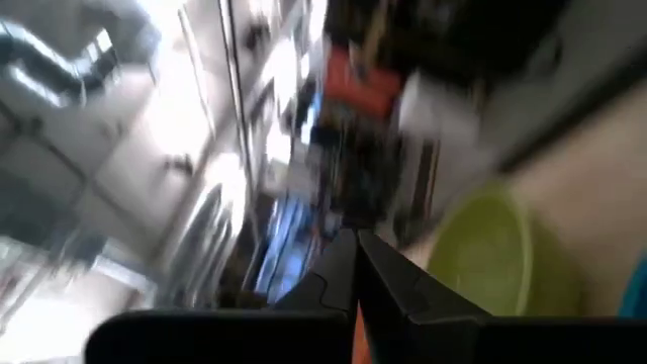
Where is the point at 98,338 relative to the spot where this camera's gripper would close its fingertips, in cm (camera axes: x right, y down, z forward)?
(-3.5, -0.2, -7.4)

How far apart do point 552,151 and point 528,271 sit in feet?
0.628

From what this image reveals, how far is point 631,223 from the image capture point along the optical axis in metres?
0.239

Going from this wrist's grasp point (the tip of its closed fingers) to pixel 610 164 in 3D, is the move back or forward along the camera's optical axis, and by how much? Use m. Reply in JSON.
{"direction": "forward", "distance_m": 0.163}

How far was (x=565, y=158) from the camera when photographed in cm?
32.7

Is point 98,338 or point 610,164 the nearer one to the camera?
point 98,338

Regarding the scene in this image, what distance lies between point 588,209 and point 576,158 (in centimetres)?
5.8

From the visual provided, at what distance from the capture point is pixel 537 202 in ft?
1.150

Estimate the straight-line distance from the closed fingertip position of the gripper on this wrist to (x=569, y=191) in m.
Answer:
0.297

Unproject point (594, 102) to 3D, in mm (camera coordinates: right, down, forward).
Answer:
(263, -78, 315)

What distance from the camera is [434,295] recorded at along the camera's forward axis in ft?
0.206

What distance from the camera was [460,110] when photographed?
95.51 inches

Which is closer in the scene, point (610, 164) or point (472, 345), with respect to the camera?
point (472, 345)

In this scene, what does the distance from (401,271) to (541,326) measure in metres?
0.040

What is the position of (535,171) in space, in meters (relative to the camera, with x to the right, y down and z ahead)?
(0.239, -0.013, 0.369)

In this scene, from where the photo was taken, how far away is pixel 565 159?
1.070ft

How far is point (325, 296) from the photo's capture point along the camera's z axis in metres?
0.062

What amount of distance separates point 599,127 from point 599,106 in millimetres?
26

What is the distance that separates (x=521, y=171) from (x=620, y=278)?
0.187 metres

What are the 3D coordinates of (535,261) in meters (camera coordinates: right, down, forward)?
(0.147, 0.055, 0.227)

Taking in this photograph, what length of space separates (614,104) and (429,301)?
0.343m

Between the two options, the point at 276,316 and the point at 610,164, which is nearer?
the point at 276,316

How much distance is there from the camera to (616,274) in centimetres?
23.9

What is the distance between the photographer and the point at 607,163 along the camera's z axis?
0.276 meters

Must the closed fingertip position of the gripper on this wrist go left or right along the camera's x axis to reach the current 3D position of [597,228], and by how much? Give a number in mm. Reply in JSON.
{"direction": "right", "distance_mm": 214}
